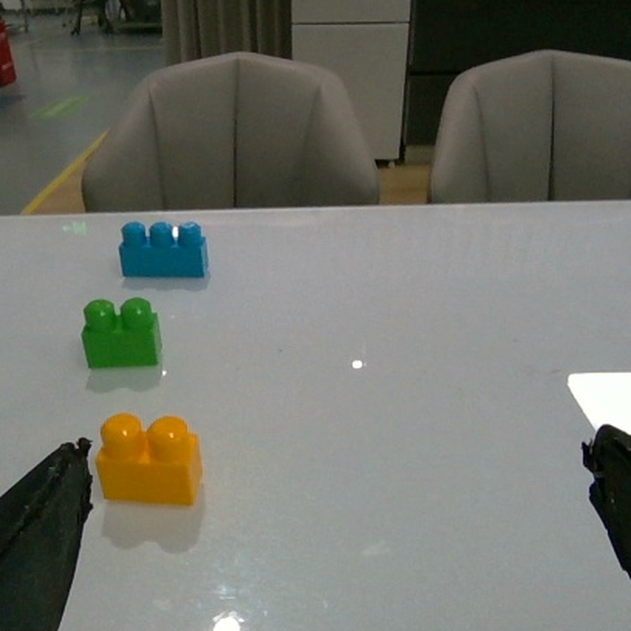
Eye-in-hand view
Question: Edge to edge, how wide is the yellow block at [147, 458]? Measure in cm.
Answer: About 6.9 centimeters, judging by the image.

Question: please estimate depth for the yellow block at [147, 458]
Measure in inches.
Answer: Somewhere near 15.7 inches.

